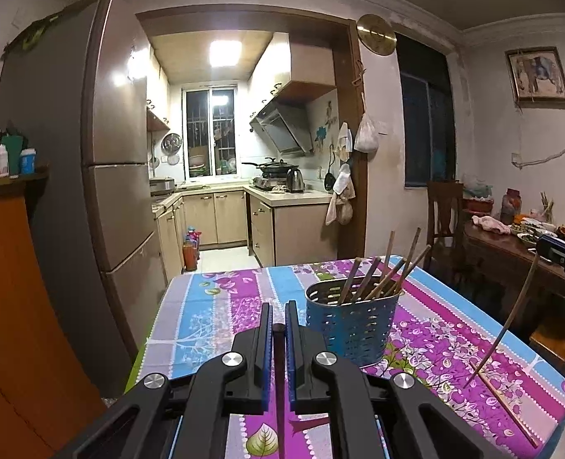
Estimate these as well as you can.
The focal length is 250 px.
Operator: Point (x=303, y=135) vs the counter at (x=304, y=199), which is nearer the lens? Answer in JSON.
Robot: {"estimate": "counter at (x=304, y=199)"}
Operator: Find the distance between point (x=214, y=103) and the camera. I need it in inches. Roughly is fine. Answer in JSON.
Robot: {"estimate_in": 128}
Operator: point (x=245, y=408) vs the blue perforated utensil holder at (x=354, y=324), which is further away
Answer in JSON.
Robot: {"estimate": "blue perforated utensil holder at (x=354, y=324)"}
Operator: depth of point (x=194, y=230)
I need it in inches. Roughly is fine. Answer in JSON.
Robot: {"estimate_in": 116}
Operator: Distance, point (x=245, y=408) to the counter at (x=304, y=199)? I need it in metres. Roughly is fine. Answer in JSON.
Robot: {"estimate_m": 1.79}
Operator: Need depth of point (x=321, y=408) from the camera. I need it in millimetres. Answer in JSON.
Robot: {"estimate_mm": 61}
